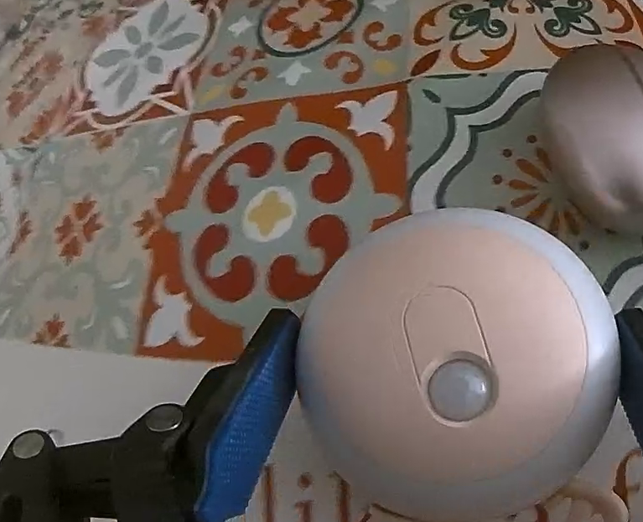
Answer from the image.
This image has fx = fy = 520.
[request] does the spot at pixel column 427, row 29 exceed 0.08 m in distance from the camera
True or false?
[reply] True.
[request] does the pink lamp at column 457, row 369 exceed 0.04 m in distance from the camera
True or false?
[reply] True.
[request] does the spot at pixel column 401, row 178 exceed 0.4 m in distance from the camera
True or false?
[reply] False.
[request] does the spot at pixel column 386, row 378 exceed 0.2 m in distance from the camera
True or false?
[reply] False.
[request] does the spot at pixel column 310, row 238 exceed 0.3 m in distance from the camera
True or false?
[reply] False.
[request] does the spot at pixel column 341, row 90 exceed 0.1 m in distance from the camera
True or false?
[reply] True.
